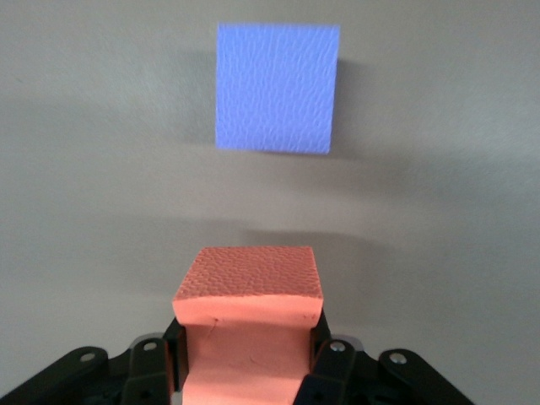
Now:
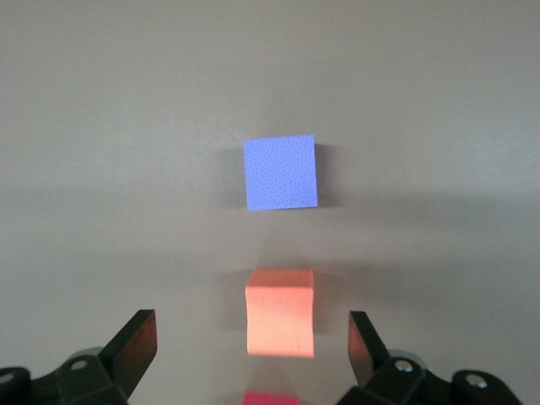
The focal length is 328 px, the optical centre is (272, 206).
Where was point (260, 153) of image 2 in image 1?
[244, 50]
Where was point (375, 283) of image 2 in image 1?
[388, 272]
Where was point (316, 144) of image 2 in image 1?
[336, 59]
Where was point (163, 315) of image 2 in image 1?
[93, 283]
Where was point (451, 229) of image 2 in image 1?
[510, 211]
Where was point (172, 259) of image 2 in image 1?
[108, 208]
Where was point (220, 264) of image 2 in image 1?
[176, 223]
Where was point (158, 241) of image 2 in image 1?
[88, 181]
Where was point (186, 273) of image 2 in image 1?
[127, 230]
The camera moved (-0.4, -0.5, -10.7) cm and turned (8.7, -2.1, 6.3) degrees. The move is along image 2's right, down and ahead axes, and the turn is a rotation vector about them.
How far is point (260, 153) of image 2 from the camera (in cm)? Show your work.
Same point in image 1: (244, 50)
Lens distortion: small
Without the rotation = (244, 50) rotated by (-8.7, 2.1, -6.3) degrees = (244, 111)
Shift in y = 111 - 153 = -42 px
Pixels from centre = 111 - 206 = -95 px
Depth = (focal length * move down - pixels from centre * move ahead) / shift = (328 * (-0.5) - (-95) * (-10.7)) / (-42) = (-164 - 1016.5) / (-42) = -1180.5 / (-42) = 28.1 cm
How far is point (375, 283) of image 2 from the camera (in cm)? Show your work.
Same point in image 1: (388, 272)
Lens distortion: small
Without the rotation = (388, 272) rotated by (-8.7, 2.1, -6.3) degrees = (417, 312)
Shift in x = 417 - 375 = 42 px
Pixels from centre = 417 - 272 = 145 px
Depth = (focal length * move right - pixels from centre * move ahead) / shift = (328 * (-0.4) - 145 * (-10.7)) / 42 = (-131.2 - (-1551.5)) / 42 = 1420.3 / 42 = 33.8 cm
